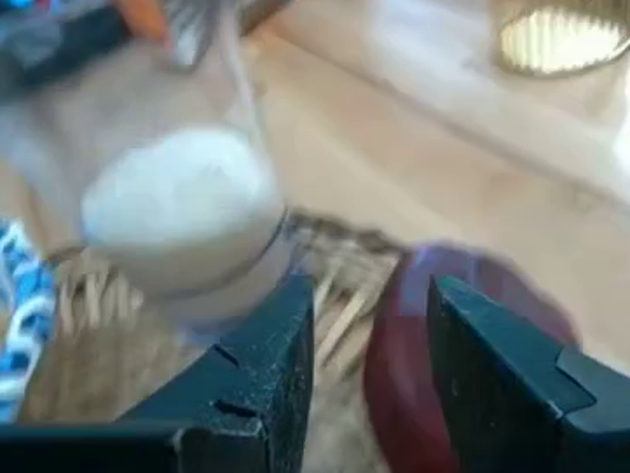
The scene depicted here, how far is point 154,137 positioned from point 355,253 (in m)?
0.12

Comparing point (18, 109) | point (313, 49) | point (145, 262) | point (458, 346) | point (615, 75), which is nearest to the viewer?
point (458, 346)

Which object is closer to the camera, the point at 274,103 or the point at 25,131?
the point at 25,131

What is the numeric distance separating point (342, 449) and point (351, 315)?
0.05 metres

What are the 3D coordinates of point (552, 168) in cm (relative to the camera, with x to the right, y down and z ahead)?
(10.9, -3.1, 25.6)

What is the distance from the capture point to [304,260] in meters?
0.25

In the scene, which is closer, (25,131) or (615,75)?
(25,131)

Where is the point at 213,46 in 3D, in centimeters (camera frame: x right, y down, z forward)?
(-2.8, -5.3, 15.5)

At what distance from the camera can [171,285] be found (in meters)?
0.19

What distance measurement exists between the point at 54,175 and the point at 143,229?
32 mm

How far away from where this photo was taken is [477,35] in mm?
354

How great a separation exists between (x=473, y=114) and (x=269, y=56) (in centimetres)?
17.8

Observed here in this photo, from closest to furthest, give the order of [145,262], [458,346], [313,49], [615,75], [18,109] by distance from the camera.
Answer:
[458,346]
[18,109]
[145,262]
[615,75]
[313,49]

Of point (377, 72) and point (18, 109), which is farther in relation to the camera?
point (377, 72)

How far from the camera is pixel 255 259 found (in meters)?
0.20

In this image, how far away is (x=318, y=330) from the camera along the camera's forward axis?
0.750ft

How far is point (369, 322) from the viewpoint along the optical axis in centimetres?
22.3

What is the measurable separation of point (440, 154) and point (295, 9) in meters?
0.24

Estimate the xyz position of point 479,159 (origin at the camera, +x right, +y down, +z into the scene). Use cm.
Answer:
(8.0, -3.8, 27.4)

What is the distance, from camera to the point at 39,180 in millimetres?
167

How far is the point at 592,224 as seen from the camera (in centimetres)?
22.8

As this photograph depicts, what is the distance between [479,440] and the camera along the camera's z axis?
8.2 centimetres

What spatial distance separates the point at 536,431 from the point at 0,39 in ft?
0.42
